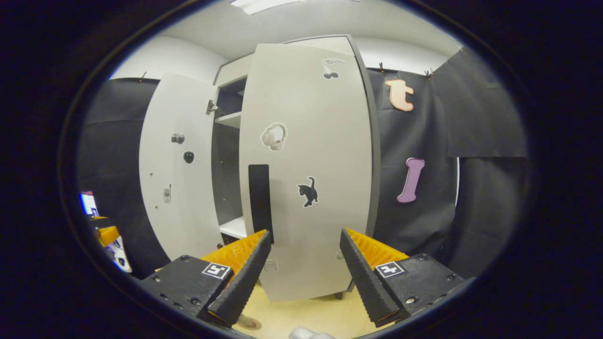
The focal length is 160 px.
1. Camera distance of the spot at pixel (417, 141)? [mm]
672 millimeters
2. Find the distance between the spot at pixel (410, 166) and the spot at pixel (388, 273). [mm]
866 millimeters
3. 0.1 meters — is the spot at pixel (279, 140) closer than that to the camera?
No
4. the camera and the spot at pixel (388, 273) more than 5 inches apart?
No
